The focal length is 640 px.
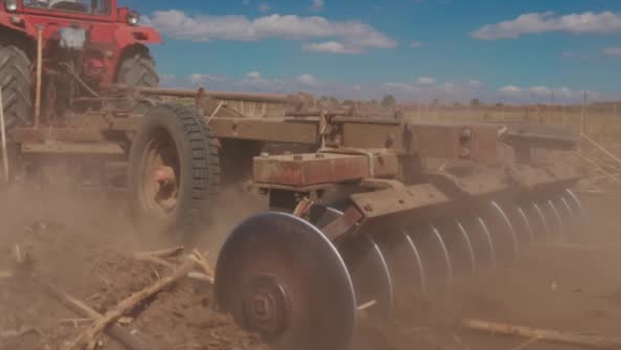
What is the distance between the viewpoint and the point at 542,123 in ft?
19.4

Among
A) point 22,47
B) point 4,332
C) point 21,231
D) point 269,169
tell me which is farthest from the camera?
point 22,47

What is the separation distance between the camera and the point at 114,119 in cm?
508

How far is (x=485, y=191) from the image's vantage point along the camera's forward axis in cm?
432

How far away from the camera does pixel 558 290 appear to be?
4.73 metres

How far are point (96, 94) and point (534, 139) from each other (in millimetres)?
3926

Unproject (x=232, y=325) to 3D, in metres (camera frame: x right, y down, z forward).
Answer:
(-0.40, 0.72, 3.21)

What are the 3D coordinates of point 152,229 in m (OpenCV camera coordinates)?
(-1.10, 0.38, 4.39)

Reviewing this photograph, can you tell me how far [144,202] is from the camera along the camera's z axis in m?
4.53

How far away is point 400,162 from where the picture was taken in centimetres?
392

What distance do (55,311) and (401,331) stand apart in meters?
1.67

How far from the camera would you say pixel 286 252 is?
10.1 feet

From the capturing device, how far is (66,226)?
440cm

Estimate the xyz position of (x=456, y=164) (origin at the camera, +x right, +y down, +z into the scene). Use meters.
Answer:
(0.89, -0.08, 4.41)

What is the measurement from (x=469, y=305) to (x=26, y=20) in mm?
4688

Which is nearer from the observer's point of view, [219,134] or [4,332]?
[4,332]

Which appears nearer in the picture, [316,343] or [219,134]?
[316,343]

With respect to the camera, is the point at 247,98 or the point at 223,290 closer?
the point at 223,290

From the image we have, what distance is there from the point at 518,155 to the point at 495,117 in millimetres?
2958

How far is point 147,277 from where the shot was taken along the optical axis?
352 cm

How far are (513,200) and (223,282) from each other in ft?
9.10

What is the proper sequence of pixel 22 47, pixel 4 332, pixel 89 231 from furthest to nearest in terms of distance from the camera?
pixel 22 47, pixel 89 231, pixel 4 332

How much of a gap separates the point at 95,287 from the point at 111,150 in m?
2.07
